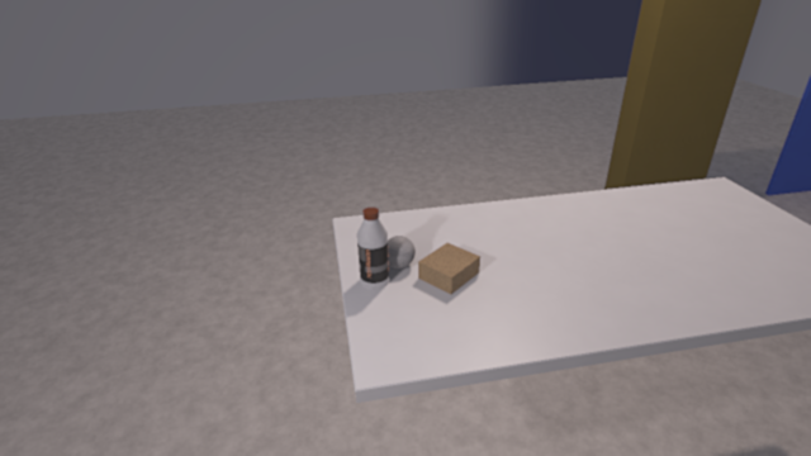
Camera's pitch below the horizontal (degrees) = 30
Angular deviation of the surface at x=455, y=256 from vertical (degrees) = 90
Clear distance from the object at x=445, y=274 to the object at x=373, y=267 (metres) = 0.057
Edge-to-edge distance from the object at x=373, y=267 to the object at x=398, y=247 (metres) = 0.010
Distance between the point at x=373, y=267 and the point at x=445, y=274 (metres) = 0.136
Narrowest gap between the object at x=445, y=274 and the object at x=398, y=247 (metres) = 0.026
